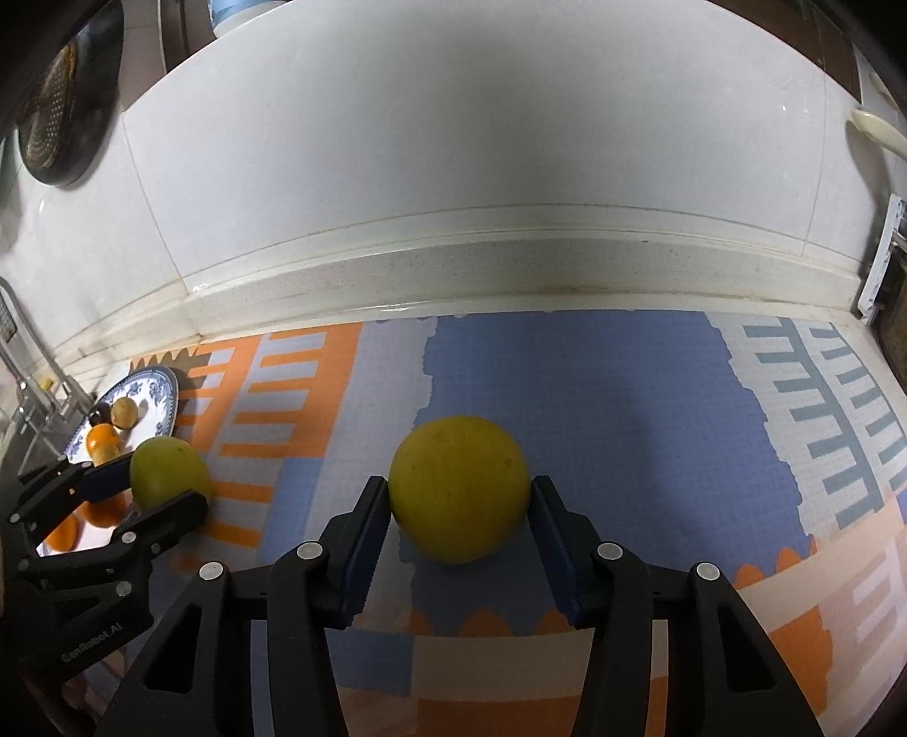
**To get the yellow fruit at [458, 479] over to the green fruit at [165, 466], would it have to go right or left in the image?
1. right
2. left**
2

**At a 6.6 cm opening, is the yellow fruit at [458, 479] too wide for the gripper fingers?
1. No
2. Yes**
1

